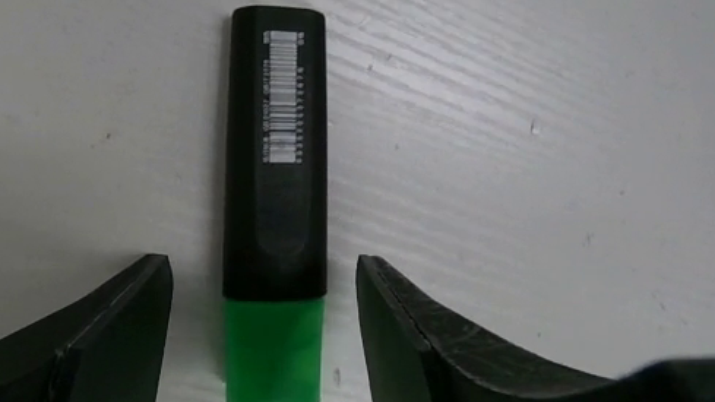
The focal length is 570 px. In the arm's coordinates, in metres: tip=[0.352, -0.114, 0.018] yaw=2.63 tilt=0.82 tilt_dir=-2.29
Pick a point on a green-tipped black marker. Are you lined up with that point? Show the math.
Green-tipped black marker: at (275, 165)
Spot straight below the gripper: (262, 266)
Error right in the image ≈ 0.002 m
Error up in the image ≈ 0.027 m
Image right, in the arm's axes = (cos(yaw), sin(yaw)) = (cos(2.63), sin(2.63)) = (-0.872, 0.490)
Image up, in the arm's axes = (-sin(yaw), cos(yaw)) = (-0.490, -0.872)
Move = error right × image right + error up × image up = 0.002 × (-0.872, 0.490) + 0.027 × (-0.490, -0.872) = (-0.015, -0.023) m
New position = tip + move = (0.352, -0.114) + (-0.015, -0.023) = (0.337, -0.137) m
Distance to move = √((-0.015)² + (-0.023)²) = 0.027 m
Lined up (within 0.02 m)? 0.027 ≥ 0.02, so no
